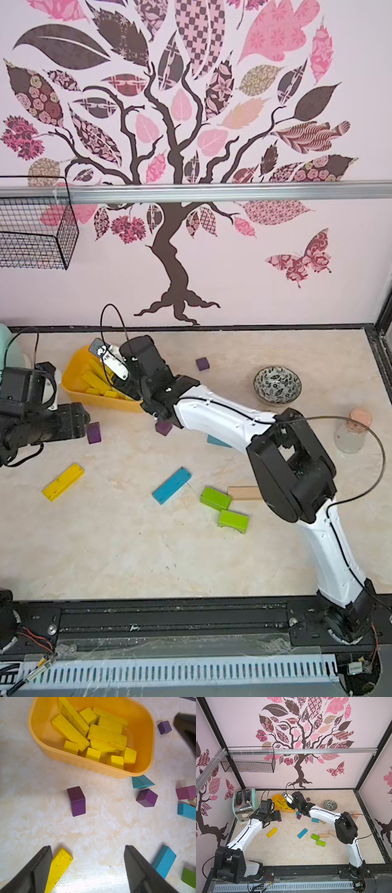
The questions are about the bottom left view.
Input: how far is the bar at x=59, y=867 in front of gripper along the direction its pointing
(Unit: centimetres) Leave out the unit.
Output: 5.6
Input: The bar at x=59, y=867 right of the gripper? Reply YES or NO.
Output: NO
